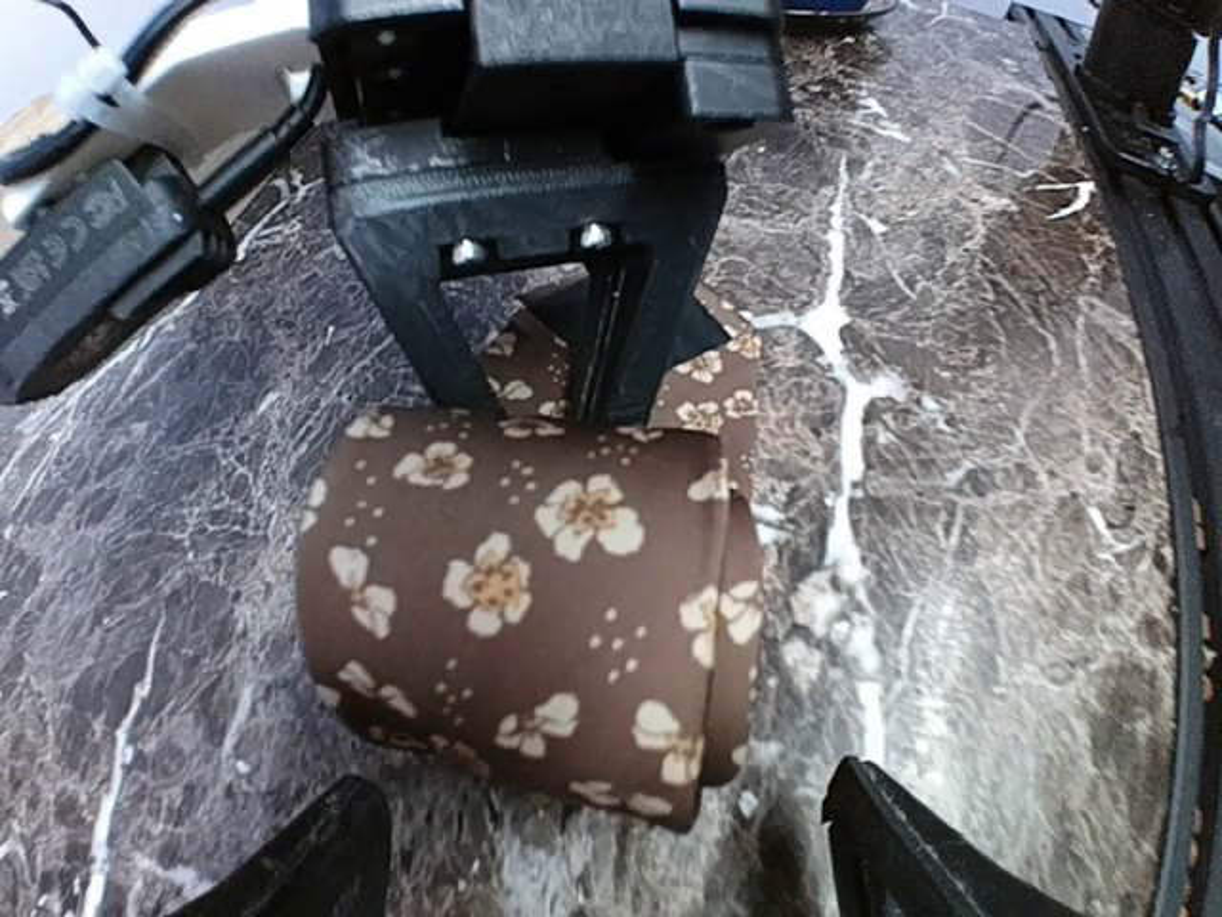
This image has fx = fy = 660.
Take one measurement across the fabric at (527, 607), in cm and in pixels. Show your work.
True size ≈ 5.1 cm
Edges: (507, 781), (550, 421)
Size in the image = sqrt((550 - 507)^2 + (781 - 421)^2) = 363 px
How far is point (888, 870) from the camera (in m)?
0.07
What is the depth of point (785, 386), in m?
0.17
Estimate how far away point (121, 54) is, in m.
0.07
